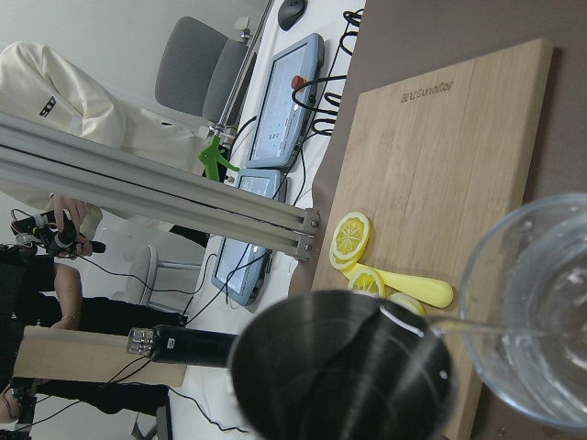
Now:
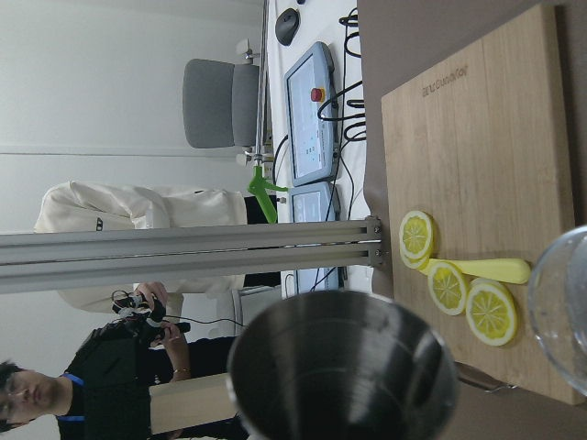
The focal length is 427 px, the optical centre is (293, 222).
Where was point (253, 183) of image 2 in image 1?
[206, 152]
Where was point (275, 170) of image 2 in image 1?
[233, 148]
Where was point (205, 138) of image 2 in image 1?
[174, 99]
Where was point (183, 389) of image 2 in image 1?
[63, 338]
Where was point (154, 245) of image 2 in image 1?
[71, 155]
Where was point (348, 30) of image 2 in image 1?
[349, 28]
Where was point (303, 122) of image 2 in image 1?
[275, 107]
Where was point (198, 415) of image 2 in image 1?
[69, 370]
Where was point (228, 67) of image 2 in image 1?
[221, 38]
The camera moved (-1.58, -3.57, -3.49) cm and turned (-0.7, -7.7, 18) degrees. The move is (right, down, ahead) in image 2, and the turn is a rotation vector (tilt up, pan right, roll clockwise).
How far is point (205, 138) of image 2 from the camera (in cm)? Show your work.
Match in image 1: (174, 99)
Lens distortion: small
With the camera's turn undone = (174, 99) rotated by (0.7, 7.7, -18) degrees = (201, 130)
Disparity in y = 130 - 138 = -8 px, too small to triangulate
Depth ≈ 219.4 cm
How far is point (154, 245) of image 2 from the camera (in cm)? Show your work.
Match in image 1: (71, 155)
Lens distortion: small
With the camera's turn undone = (71, 155) rotated by (0.7, 7.7, -18) degrees = (129, 213)
Disparity in y = 213 - 245 = -32 px
Pixels from centre = 213 - 222 = -9 px
Depth = (focal length * move down - pixels from centre * move ahead) / disparity = (427 * (-3.57) - (-9) * (-3.49)) / (-32) = (-1524.39 - 31.41) / (-32) = -1555.8 / (-32) = 48.6 cm
